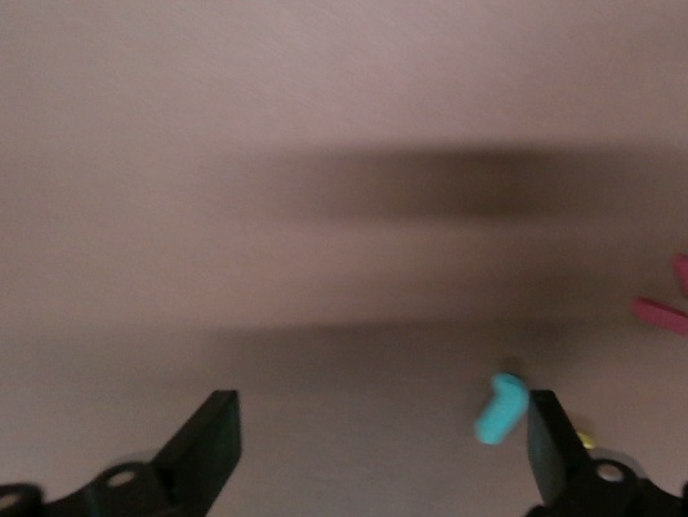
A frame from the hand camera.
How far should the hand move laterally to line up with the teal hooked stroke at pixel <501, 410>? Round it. 5 cm right
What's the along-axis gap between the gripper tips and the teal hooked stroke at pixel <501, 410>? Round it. 6 cm
